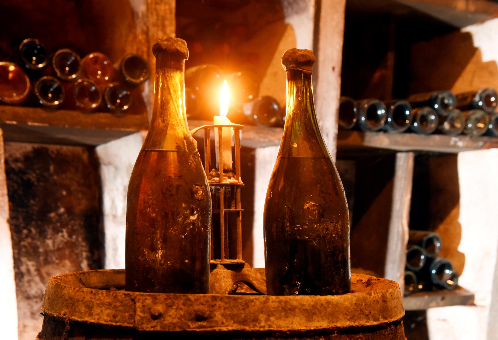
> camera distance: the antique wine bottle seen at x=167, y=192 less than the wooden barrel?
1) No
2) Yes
1
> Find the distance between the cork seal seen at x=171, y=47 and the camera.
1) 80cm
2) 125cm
1
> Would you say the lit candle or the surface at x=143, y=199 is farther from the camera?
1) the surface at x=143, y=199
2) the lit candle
2
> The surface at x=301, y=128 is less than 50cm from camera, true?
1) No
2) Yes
1
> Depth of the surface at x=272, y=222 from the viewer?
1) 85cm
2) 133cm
1
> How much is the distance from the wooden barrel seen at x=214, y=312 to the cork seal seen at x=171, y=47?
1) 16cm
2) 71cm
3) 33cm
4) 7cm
3
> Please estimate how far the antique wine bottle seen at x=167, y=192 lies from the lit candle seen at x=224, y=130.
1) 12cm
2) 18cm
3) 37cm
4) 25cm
2
